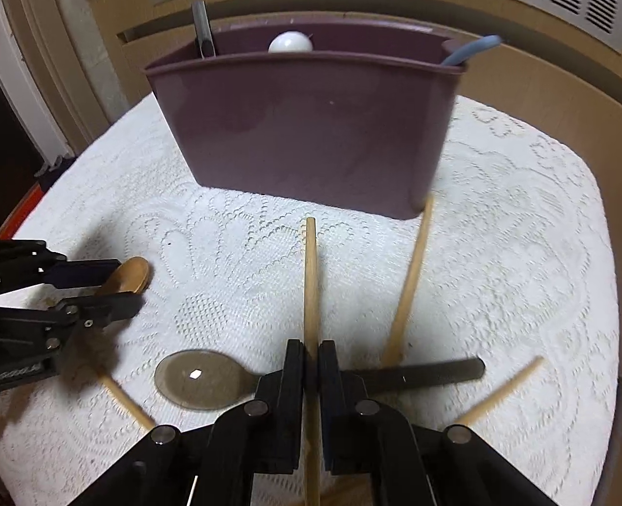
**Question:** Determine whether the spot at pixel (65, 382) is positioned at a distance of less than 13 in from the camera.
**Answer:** Yes

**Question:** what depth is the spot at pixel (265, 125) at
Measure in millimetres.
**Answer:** 158 mm.

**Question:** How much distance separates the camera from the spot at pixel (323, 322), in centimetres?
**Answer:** About 15.5 cm from the camera.

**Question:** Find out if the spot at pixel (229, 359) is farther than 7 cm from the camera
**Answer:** Yes

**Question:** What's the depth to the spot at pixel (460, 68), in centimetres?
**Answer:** It's about 10.3 cm away.

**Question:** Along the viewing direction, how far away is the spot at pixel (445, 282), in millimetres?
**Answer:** Its depth is about 160 mm.

